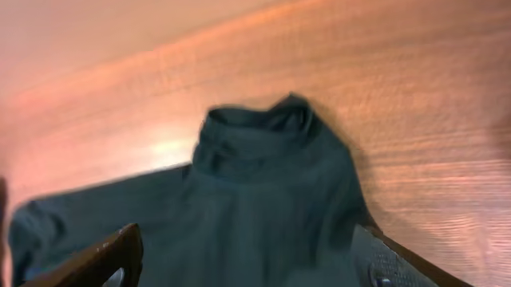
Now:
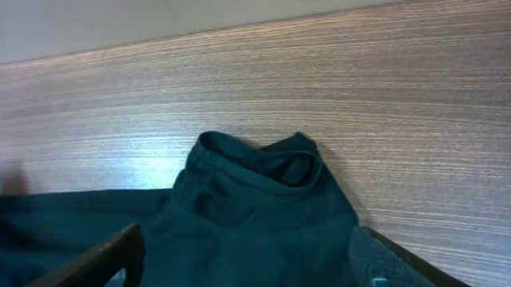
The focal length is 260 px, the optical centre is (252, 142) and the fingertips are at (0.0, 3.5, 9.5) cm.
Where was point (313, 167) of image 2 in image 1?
[306, 116]
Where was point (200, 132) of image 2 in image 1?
[208, 111]
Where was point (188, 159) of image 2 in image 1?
[201, 132]
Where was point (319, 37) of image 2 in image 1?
[298, 14]
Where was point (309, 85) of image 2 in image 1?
[295, 55]
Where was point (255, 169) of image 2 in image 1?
[258, 128]
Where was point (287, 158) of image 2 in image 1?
[285, 114]
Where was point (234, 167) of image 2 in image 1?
[240, 130]
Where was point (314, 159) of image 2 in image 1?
[306, 110]
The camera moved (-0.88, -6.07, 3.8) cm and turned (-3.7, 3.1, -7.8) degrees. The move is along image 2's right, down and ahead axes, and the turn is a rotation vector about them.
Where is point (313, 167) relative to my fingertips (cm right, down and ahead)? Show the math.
In image 1: (306, 116)
Lens distortion: small
Corrected for the turn = (306, 116) rotated by (3.7, -3.1, 7.8) degrees = (296, 106)
Disparity in y = 106 - 167 = -61 px
Pixels from centre = 106 - 142 = -36 px
Depth = (focal length * move down - pixels from centre * move ahead) / disparity = (260 * (-6.07) - (-36) * 3.8) / (-61) = (-1578.2 - (-136.8)) / (-61) = -1441.4 / (-61) = 23.6 cm
Right of the camera = (x - centre x) * depth / focal length = (313 - 252) * 23.6 / 260 = 5.5 cm
Down from the camera = (y - centre y) * depth / focal length = (167 - 142) * 23.6 / 260 = 2.3 cm
Offset = (right, down, depth) - fingertips = (5.5, 2.3, 23.6) - (0.0, 3.5, 9.5) = (5.5, -1.2, 14.1) cm
Between the fingers? no
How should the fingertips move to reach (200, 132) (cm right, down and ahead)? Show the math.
In image 1: (208, 111)
Lens distortion: small
Corrected for the turn = (208, 111) rotated by (3.7, -3.1, 7.8) degrees = (199, 87)
Disparity in y = 87 - 132 = -45 px
Pixels from centre = 87 - 142 = -55 px
Depth = (focal length * move down - pixels from centre * move ahead) / disparity = (260 * (-6.07) - (-55) * 3.8) / (-45) = (-1578.2 - (-209)) / (-45) = -1369.2 / (-45) = 30.4 cm
Right of the camera = (x - centre x) * depth / focal length = (200 - 252) * 30.4 / 260 = -6.1 cm
Down from the camera = (y - centre y) * depth / focal length = (132 - 142) * 30.4 / 260 = -1.2 cm
Offset = (right, down, depth) - fingertips = (-6.1, -1.2, 30.4) - (0.0, 3.5, 9.5) = (-6.1, -4.7, 20.9) cm
Between the fingers? no
